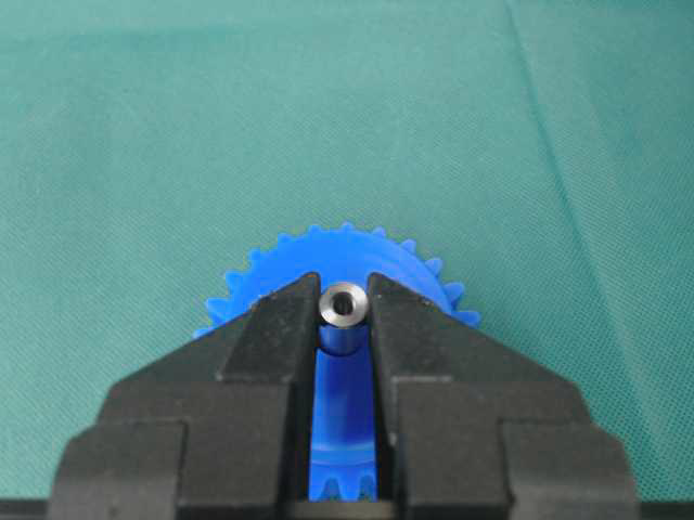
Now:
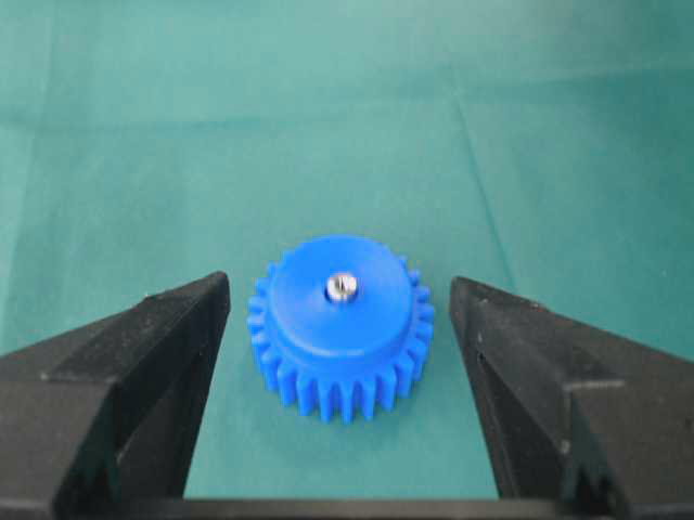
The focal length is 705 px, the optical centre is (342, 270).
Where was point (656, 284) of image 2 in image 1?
out of view
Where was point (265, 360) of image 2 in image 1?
hidden
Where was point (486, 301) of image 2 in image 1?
on the gripper
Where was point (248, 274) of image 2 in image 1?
[203, 271]
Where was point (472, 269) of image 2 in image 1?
[534, 262]
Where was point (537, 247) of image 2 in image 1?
[629, 227]
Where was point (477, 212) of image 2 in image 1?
[540, 173]
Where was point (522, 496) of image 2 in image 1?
on the gripper
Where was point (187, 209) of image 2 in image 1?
[114, 169]
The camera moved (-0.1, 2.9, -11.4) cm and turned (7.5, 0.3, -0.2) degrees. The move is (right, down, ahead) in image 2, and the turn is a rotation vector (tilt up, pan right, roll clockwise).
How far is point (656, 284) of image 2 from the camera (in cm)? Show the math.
Match in image 1: out of view, so can't triangulate
Estimated depth ≈ 34.0 cm
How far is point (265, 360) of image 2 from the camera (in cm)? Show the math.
Match in image 1: hidden, so can't triangulate
Estimated depth ≈ 28.6 cm
